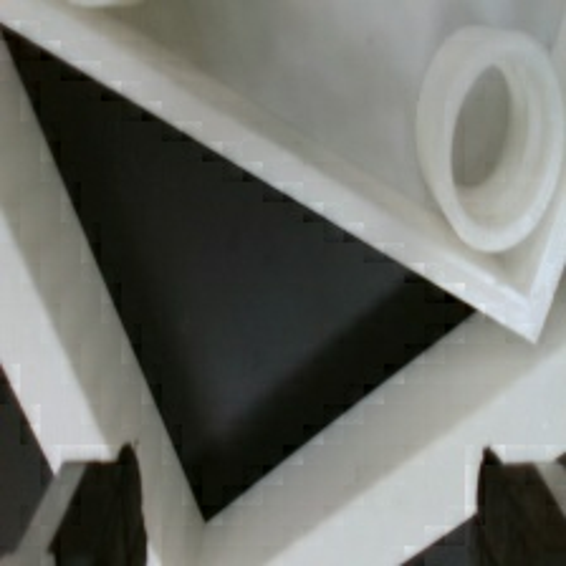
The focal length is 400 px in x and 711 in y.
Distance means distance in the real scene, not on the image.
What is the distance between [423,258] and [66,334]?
0.112 m

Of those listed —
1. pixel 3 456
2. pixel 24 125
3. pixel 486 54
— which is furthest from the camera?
pixel 3 456

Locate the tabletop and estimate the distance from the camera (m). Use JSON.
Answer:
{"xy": [238, 266], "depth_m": 0.147}

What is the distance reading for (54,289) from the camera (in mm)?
128

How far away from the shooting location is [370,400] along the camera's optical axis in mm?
150

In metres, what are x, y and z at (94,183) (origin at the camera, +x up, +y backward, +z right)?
(0.019, -0.143, -0.068)

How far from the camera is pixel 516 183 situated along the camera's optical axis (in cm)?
12.2

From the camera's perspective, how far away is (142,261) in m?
0.148

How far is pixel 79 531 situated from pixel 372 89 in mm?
107

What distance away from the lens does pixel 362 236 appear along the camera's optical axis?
0.382ft

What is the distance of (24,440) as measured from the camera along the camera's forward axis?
168 mm

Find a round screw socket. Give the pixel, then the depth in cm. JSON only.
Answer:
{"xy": [481, 140], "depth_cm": 13.1}

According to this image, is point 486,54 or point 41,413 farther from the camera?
point 41,413

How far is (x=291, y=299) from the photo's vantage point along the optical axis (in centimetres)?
14.8

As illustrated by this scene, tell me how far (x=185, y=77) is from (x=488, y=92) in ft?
0.312

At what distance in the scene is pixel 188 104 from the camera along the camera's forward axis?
0.111 metres

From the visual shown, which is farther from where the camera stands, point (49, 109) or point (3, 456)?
point (3, 456)

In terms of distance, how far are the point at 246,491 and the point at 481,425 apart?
0.296 ft

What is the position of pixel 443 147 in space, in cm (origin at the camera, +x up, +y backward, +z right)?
(2.1, -11.2, 4.4)
